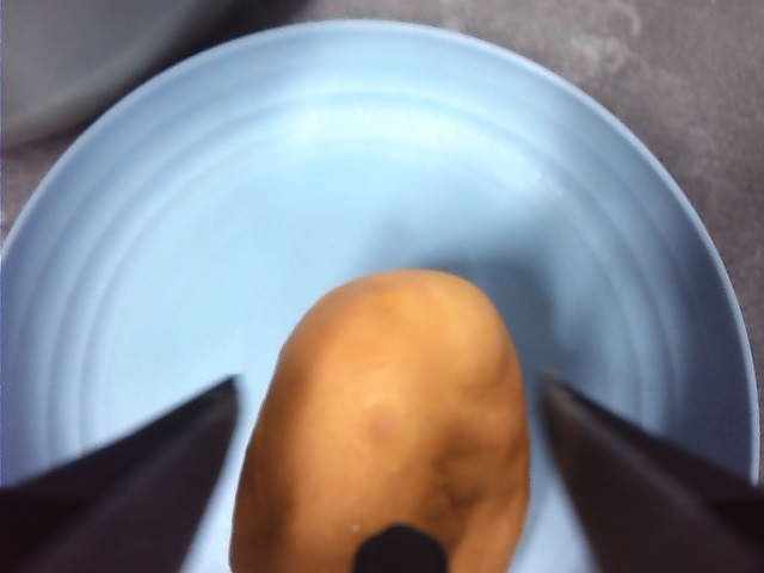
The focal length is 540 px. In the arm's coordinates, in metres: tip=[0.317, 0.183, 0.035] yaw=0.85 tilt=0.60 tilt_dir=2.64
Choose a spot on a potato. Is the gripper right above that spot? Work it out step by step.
Potato: at (388, 418)
Where the gripper would land: (391, 388)
Offset right in the picture ≈ 0.005 m
Offset up in the picture ≈ -0.006 m
Picture right, in the arm's axes = (cos(yaw), sin(yaw)) = (cos(0.85), sin(0.85)) = (0.660, 0.751)
Picture up, in the arm's axes = (-sin(yaw), cos(yaw)) = (-0.751, 0.660)
Move = offset right × picture right + offset up × picture up = 0.005 × (0.660, 0.751) + (-0.006) × (-0.751, 0.660) = (0.008, 0.000) m
New position = tip + move = (0.317, 0.183) + (0.008, 0.000) = (0.325, 0.183) m
Distance to move = √(0.008² + 0.000²) = 0.008 m
Lined up (within 0.02 m)? 0.008 < 0.02, so yes
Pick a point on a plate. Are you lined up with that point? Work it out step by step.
Plate: at (240, 179)
Where the gripper would land: (391, 388)
Offset right in the picture ≈ -0.050 m
Offset up in the picture ≈ 0.064 m
Picture right, in the arm's axes = (cos(yaw), sin(yaw)) = (cos(0.85), sin(0.85)) = (0.660, 0.751)
Picture up, in the arm's axes = (-sin(yaw), cos(yaw)) = (-0.751, 0.660)
Move = offset right × picture right + offset up × picture up = -0.050 × (0.660, 0.751) + 0.064 × (-0.751, 0.660) = (-0.081, 0.005) m
New position = tip + move = (0.317, 0.183) + (-0.081, 0.005) = (0.236, 0.188) m
Distance to move = √((-0.081)² + 0.005²) = 0.081 m
Lined up (within 0.02 m)? 0.081 ≥ 0.02, so no
